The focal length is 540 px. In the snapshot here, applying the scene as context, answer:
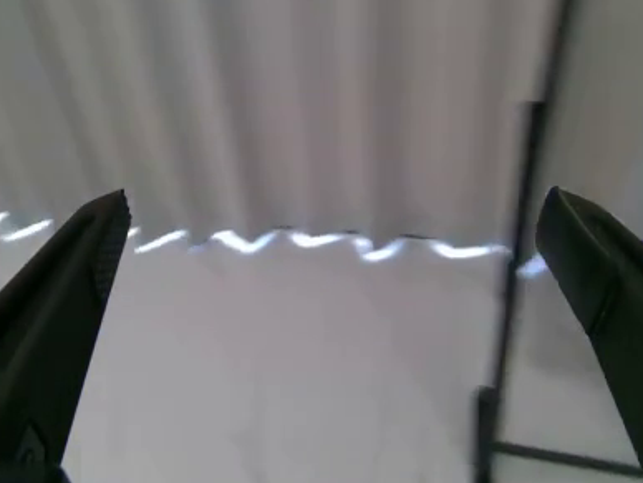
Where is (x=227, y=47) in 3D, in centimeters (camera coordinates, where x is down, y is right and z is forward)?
(-49.1, -23.7, 132.5)

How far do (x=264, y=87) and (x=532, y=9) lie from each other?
658mm

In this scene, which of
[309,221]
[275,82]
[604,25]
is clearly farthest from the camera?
[309,221]

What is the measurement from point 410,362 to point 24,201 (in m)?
1.361

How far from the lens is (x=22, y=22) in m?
1.315

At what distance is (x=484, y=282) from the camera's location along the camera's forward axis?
1.467 meters

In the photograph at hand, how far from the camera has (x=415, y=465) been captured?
107.7cm

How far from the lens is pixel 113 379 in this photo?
4.220 ft

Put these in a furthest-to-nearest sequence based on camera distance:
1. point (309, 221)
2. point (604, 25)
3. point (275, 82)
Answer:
point (309, 221) > point (275, 82) > point (604, 25)

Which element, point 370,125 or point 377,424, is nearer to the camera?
point 377,424

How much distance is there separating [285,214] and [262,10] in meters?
0.618

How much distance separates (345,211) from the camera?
159.4 cm

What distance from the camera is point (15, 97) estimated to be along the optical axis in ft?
4.777

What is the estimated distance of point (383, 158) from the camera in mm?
1466

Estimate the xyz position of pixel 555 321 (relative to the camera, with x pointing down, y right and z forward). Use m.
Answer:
(0.195, 0.573, 1.354)

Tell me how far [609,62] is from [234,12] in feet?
2.838

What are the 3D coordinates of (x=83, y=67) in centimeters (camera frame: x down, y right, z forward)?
(-46.4, -63.4, 137.0)

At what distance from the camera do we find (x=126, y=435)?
1.161 meters

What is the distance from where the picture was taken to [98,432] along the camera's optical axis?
1.167 metres

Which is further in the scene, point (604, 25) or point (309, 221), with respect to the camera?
point (309, 221)

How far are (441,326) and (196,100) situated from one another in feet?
2.848

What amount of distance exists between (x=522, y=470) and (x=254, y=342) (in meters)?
0.657
